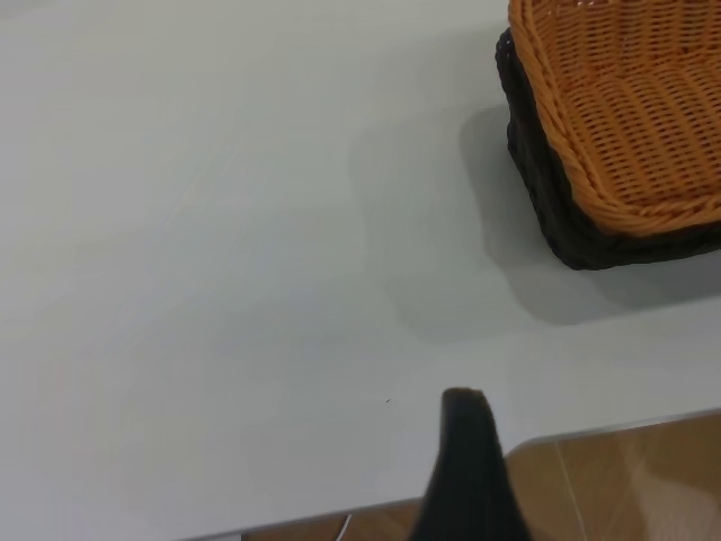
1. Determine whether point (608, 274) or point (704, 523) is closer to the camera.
Point (608, 274).
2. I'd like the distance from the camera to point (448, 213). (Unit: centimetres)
54.1 cm.
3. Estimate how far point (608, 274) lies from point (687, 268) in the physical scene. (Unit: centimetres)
6.0 cm.
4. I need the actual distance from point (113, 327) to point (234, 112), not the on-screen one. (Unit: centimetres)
20.7 cm.
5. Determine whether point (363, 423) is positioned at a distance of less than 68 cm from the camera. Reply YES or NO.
YES.
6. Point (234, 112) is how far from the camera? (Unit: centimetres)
58.0 cm.
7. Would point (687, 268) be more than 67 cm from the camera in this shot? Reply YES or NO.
NO.
